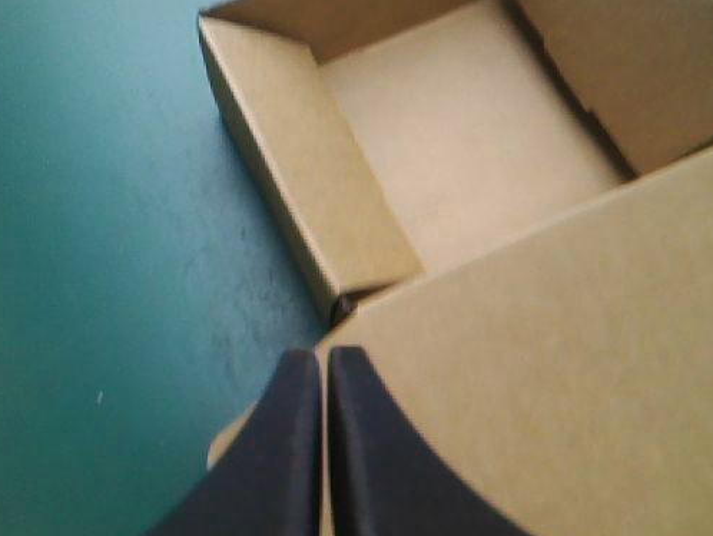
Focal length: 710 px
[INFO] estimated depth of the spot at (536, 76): 20 inches
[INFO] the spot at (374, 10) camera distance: 18 inches
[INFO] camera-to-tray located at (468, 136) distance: 20 inches
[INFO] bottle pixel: Bottle not found
